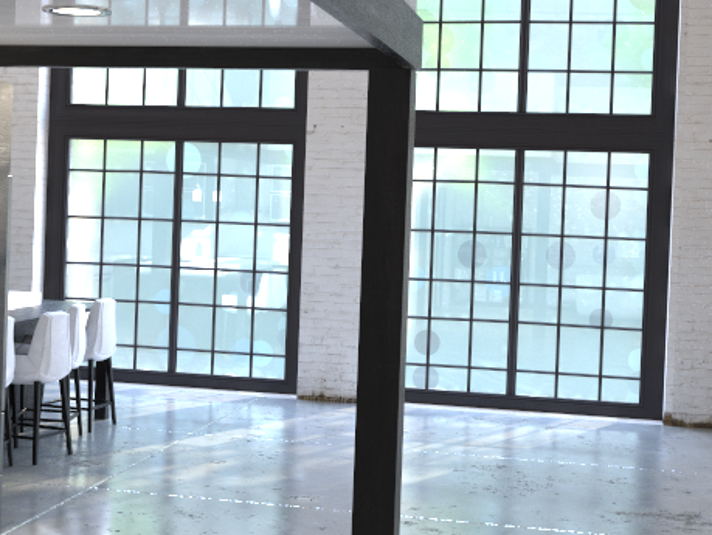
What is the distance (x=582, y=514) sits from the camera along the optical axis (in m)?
7.85

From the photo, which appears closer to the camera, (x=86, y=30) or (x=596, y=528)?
(x=86, y=30)

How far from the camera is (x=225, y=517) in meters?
7.33

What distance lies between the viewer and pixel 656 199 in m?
11.5

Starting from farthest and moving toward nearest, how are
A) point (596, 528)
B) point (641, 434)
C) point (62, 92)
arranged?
point (62, 92), point (641, 434), point (596, 528)

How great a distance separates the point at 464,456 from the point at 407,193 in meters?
4.67

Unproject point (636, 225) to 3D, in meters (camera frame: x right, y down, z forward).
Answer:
(2.32, -0.35, 11.60)

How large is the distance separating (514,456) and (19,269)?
5.07 meters

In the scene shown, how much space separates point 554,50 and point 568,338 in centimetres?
243

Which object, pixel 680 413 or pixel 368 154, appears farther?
pixel 680 413

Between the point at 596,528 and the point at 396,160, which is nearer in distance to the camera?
the point at 396,160

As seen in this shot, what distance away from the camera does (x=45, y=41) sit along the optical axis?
528 centimetres

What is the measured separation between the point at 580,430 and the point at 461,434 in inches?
42.2

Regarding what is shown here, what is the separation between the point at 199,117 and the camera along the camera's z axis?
12159 mm

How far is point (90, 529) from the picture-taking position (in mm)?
6908

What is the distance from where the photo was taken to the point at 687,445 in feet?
34.0

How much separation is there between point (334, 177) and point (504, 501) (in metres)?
4.32

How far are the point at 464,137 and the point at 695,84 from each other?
191 centimetres

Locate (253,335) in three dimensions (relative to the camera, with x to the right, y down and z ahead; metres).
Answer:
(-0.91, 0.60, 12.21)

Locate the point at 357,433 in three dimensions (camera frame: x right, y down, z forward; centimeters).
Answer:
(0, 62, 514)

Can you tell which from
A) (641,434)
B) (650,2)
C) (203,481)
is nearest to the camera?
(203,481)

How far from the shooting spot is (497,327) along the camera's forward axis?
1184 centimetres

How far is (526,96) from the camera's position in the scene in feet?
38.4
